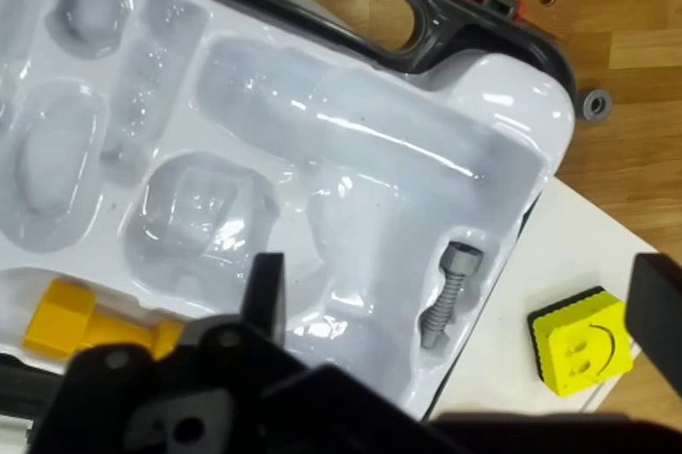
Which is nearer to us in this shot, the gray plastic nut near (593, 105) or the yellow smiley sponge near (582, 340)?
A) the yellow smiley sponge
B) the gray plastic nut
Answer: A)
